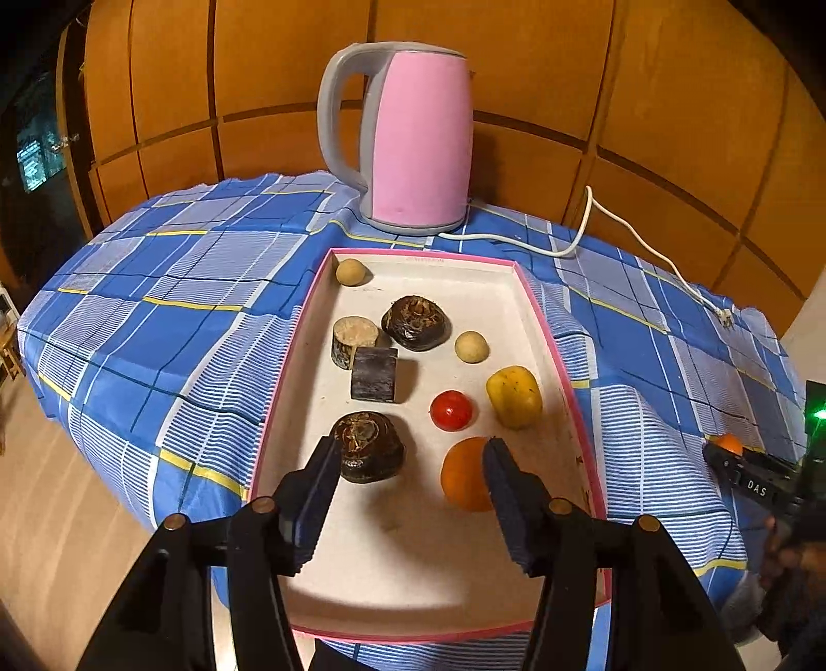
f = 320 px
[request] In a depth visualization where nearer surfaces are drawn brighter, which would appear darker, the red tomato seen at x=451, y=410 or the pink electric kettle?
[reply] The pink electric kettle.
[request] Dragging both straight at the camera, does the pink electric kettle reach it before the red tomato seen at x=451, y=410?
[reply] No.
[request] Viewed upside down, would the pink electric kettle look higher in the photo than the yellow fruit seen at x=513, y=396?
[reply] No.
